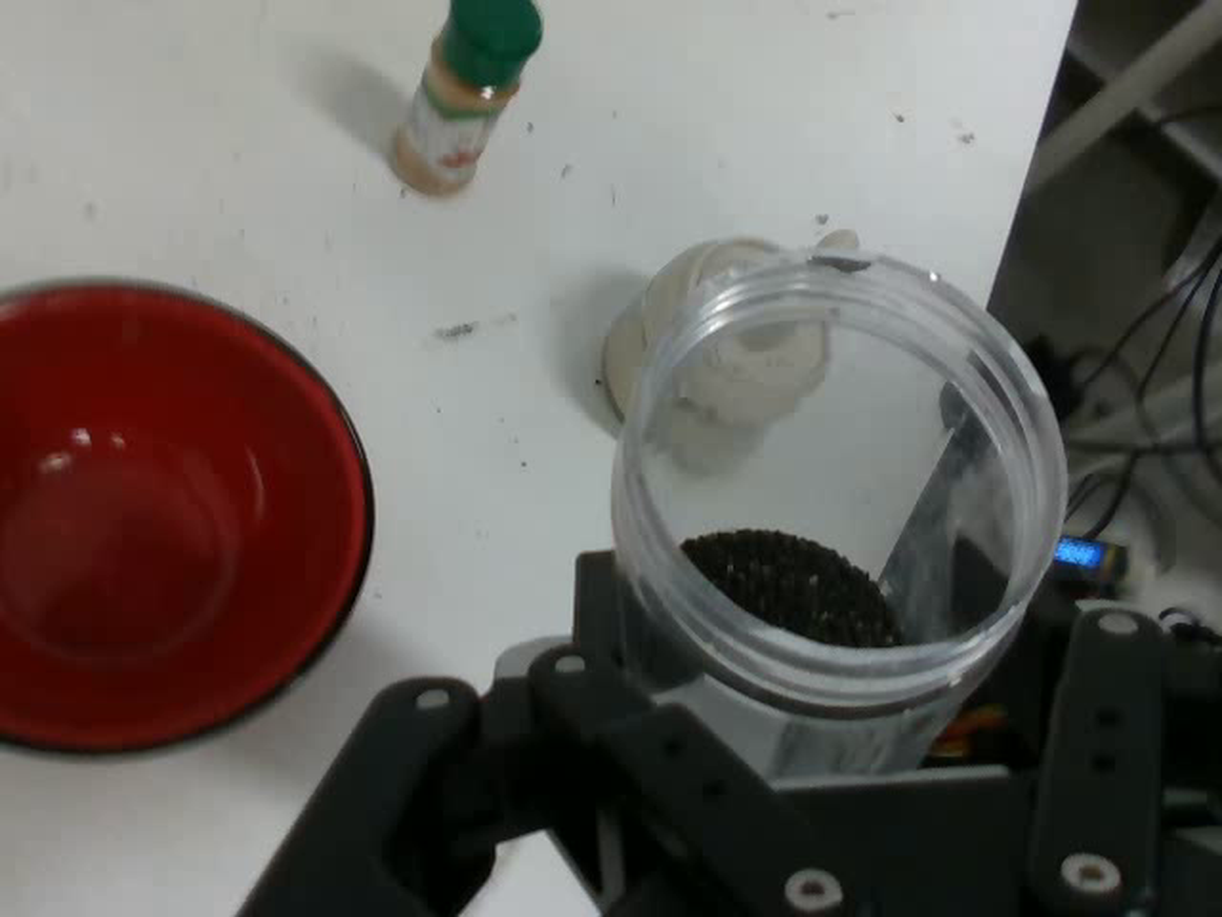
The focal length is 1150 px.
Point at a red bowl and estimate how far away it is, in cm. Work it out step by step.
Location: (188, 491)
Opposite edges: (186, 293), (186, 736)
Apparent span = 736 - 293 = 443 px
Actual span ≈ 14.6 cm
Distance = focal length * actual span / apparent span = 1150 * 14.6 / 443 = 37.9 cm
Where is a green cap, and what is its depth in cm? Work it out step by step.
Location: (489, 37)
Opposite edges: (443, 43), (539, 43)
Apparent span = 539 - 443 = 96 px
Actual span ≈ 3.6 cm
Distance = focal length * actual span / apparent span = 1150 * 3.6 / 96 = 43.1 cm
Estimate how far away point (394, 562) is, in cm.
45.1
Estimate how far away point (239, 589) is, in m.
0.409
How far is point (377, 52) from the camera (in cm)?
52.9
